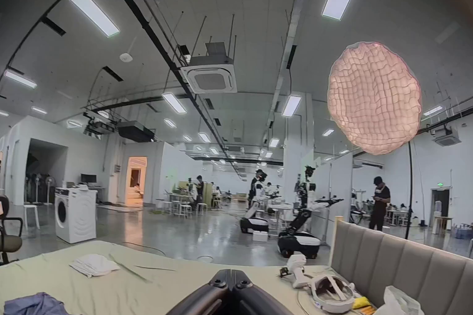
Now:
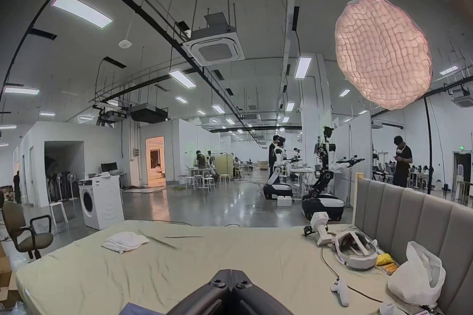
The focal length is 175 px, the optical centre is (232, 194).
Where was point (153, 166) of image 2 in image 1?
[132, 185]
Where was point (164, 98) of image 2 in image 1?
[153, 119]
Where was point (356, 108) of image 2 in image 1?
[337, 147]
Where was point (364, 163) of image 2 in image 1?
[342, 203]
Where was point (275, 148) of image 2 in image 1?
[256, 183]
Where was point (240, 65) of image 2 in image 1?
[231, 98]
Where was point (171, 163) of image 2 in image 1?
[150, 185]
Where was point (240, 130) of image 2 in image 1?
[222, 160]
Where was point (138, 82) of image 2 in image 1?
[131, 98]
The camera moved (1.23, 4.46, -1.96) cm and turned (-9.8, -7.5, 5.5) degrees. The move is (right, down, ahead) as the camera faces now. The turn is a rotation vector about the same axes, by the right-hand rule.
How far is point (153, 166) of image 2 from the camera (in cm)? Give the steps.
Same point in image 1: (132, 185)
Lens distortion: too large to triangulate
Depth ≈ 790.7 cm
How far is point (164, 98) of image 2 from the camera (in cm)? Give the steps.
Same point in image 1: (153, 119)
Lens distortion: too large to triangulate
Depth ≈ 744.5 cm
